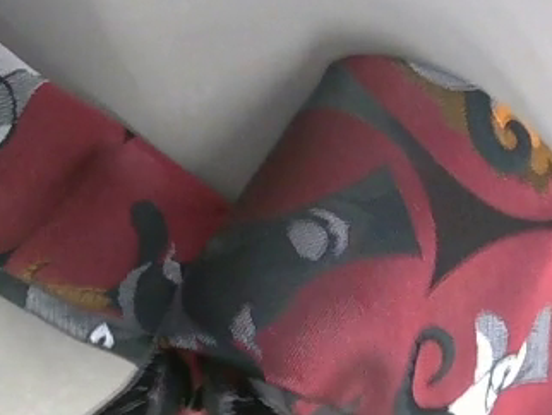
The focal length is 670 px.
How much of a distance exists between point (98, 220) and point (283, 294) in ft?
0.13

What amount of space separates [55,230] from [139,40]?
0.127 ft

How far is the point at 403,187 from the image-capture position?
0.12m

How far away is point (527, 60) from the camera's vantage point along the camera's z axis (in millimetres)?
146

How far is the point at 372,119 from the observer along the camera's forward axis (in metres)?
0.12

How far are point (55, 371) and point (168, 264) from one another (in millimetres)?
42

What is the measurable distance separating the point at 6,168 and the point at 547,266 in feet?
0.35

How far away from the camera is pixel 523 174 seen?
0.13 m

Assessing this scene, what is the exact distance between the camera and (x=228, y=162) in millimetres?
138

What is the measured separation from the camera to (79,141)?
122 millimetres

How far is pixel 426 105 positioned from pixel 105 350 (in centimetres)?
8.0

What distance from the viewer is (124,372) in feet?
0.49

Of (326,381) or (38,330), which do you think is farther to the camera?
(38,330)

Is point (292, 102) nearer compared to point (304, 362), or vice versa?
point (304, 362)

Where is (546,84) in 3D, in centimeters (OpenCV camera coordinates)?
(5.6, -2.5, 14.9)

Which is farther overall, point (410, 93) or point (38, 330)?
point (38, 330)

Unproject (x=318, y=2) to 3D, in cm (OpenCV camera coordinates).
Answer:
(0.8, -3.8, 13.1)

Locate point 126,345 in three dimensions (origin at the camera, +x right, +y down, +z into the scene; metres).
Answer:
(-0.031, 0.029, 0.135)

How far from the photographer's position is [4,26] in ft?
0.39

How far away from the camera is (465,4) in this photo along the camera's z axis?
0.14 metres

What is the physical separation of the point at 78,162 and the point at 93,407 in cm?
6.3
